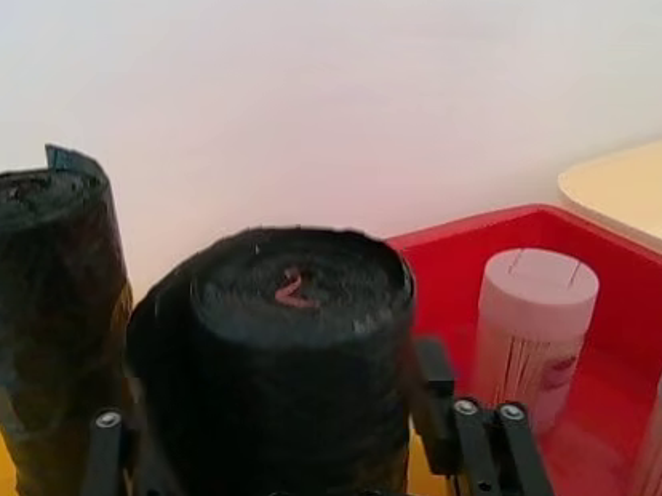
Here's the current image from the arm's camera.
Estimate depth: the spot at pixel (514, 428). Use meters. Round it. About 0.15 meters
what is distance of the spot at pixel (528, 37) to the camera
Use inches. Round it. About 18 inches
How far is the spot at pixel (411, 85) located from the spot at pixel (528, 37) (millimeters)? About 105 millimeters
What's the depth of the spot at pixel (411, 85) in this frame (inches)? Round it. About 17 inches
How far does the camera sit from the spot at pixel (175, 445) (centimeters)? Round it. About 13 centimeters
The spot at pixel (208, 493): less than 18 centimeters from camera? Yes
